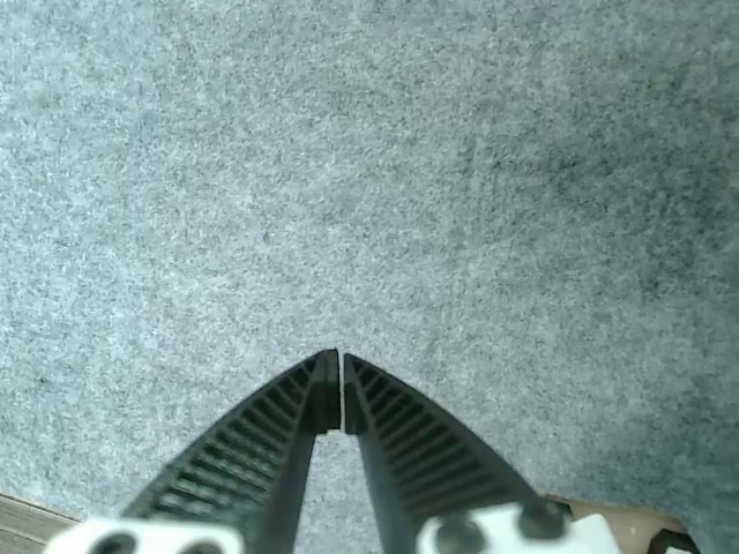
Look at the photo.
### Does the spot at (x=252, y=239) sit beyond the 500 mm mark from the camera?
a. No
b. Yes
a

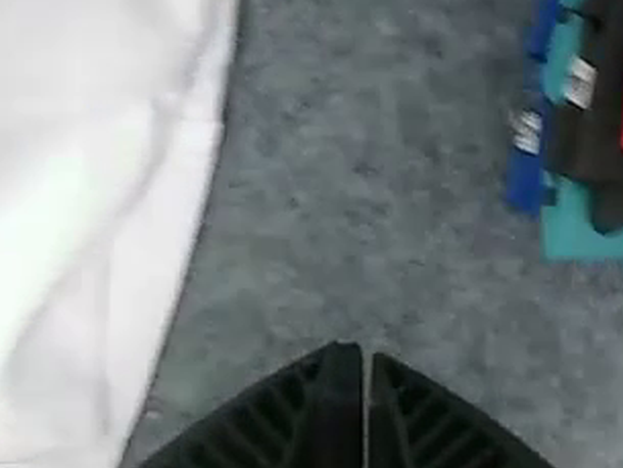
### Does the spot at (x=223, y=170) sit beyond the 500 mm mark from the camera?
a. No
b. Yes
a

